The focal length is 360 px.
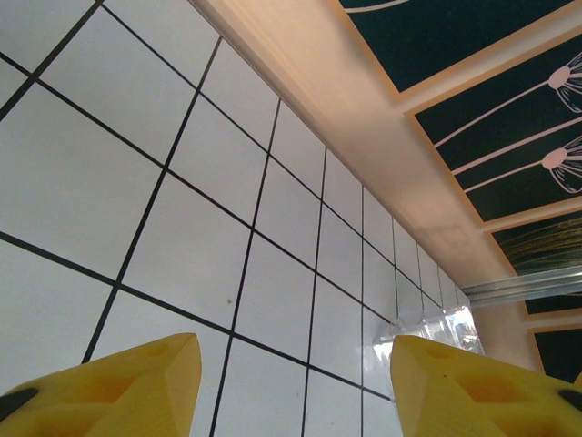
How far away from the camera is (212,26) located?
1.275 ft

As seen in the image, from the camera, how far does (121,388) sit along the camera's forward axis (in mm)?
72

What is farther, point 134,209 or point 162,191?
point 162,191

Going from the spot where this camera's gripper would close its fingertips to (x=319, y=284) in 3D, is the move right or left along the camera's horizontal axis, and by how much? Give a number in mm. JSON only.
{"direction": "right", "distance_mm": 32}

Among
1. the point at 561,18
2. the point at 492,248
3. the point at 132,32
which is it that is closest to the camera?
the point at 132,32

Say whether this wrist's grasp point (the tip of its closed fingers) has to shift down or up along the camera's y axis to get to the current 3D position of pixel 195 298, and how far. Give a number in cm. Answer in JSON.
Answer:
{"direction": "down", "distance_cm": 2.4}

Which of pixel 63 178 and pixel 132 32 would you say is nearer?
pixel 63 178

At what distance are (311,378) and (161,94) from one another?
0.956 ft

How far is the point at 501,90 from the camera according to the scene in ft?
1.50

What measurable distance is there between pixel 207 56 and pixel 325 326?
1.003ft

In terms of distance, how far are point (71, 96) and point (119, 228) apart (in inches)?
3.76

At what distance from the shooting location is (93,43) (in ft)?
0.87

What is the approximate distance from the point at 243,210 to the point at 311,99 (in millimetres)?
231

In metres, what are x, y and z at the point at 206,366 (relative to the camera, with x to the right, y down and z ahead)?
(-0.060, 0.106, 0.260)

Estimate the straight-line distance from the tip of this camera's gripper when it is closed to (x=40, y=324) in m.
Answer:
0.17

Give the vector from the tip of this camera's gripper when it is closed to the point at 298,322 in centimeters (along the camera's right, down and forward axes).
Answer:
(0.8, 6.6, 25.8)

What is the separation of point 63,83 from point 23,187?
0.08m

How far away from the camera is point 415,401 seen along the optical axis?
7.8 centimetres

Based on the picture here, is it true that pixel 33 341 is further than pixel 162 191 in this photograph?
No

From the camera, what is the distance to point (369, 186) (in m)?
0.61

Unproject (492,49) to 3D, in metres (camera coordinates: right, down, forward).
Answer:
(0.238, -0.200, 0.417)

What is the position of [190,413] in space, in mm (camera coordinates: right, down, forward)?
(-24, 47, 87)

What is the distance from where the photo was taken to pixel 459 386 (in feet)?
0.22

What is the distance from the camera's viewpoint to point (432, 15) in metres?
0.39

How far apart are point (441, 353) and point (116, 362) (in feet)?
0.23

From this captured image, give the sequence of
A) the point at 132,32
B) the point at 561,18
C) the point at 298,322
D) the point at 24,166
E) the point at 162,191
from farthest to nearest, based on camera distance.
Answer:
the point at 561,18 > the point at 298,322 > the point at 132,32 > the point at 162,191 > the point at 24,166

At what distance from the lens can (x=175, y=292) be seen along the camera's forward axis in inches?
10.15
